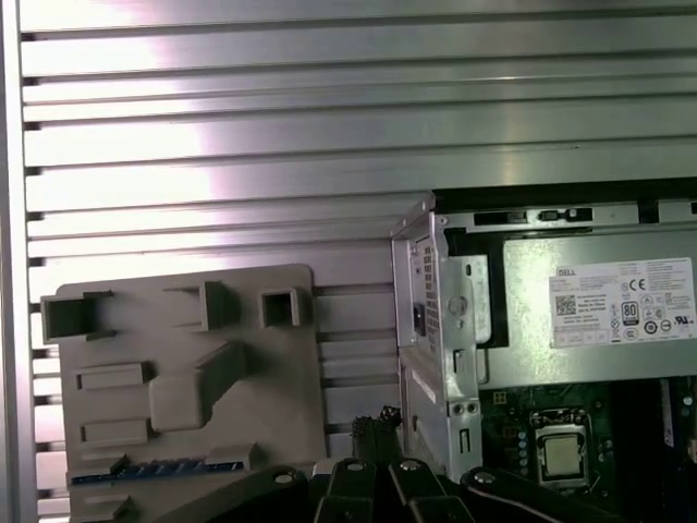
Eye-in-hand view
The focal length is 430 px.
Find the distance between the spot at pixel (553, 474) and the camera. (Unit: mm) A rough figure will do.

355 millimeters

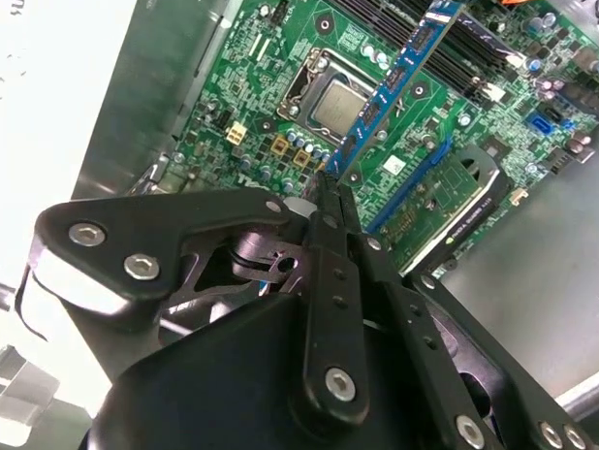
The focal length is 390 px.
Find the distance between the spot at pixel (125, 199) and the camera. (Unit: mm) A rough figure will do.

89 millimeters

